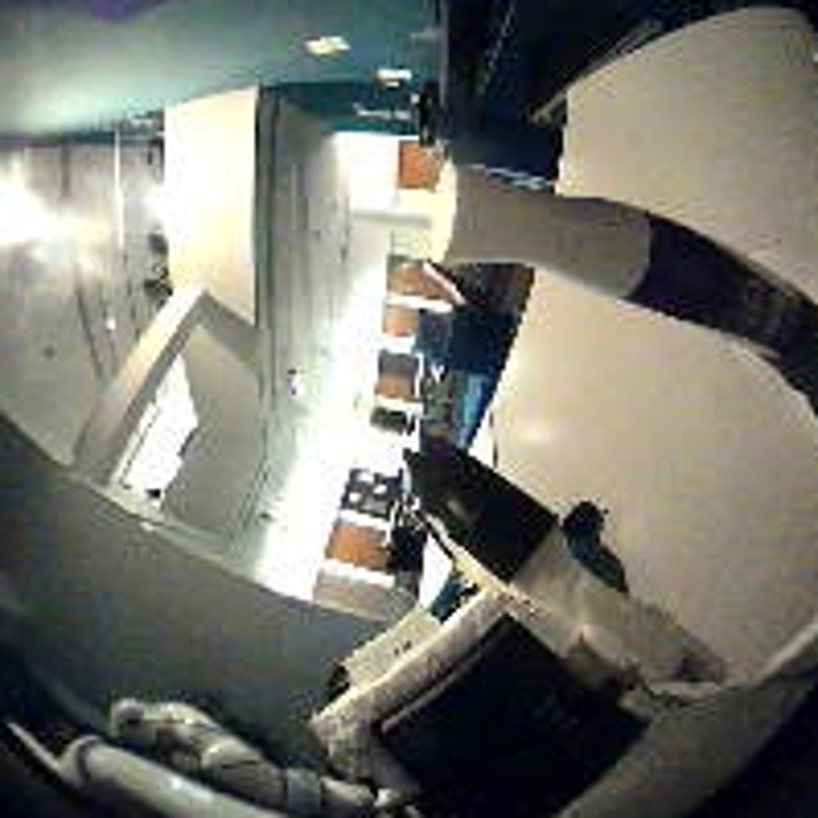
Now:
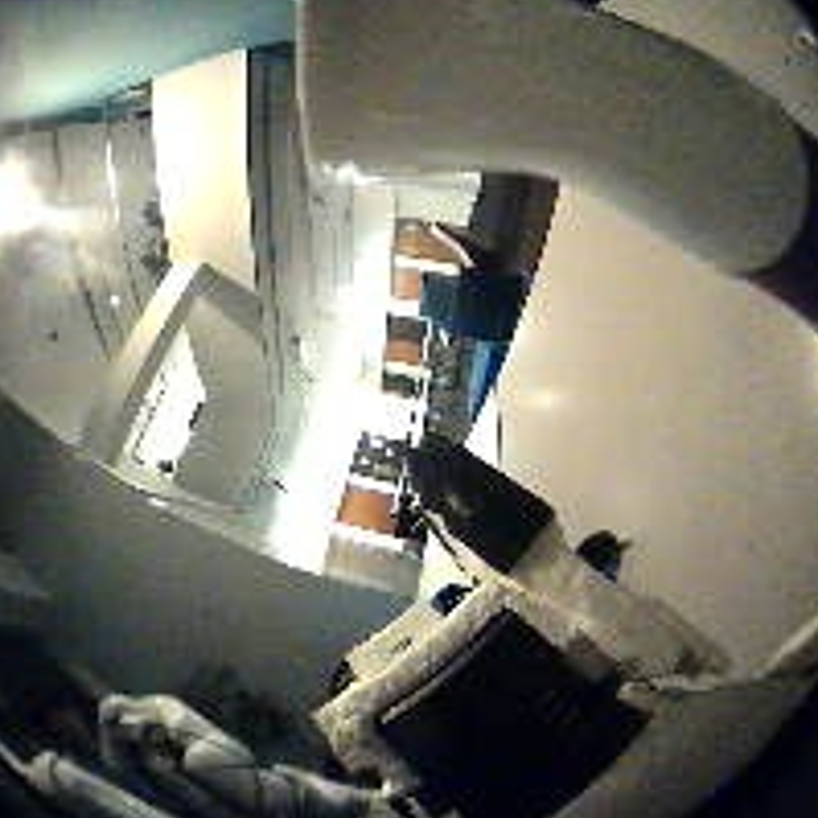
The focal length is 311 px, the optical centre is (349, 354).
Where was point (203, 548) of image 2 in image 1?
[193, 575]
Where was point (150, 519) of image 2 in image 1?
[139, 544]
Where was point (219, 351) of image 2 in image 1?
[215, 381]
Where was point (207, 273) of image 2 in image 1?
[207, 302]
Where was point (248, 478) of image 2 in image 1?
[238, 510]
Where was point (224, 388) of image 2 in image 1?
[217, 418]
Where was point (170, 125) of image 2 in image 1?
[181, 154]
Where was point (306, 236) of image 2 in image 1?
[305, 269]
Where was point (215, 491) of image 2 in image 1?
[204, 520]
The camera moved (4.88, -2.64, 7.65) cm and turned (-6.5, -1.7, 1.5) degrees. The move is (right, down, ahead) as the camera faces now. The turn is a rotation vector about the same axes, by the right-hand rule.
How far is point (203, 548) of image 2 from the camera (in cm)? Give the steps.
In image 1: (193, 575)
Lens distortion: too large to triangulate
Depth ≈ 204.3 cm
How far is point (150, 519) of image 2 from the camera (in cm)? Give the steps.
In image 1: (139, 544)
Lens distortion: too large to triangulate
Depth ≈ 217.3 cm
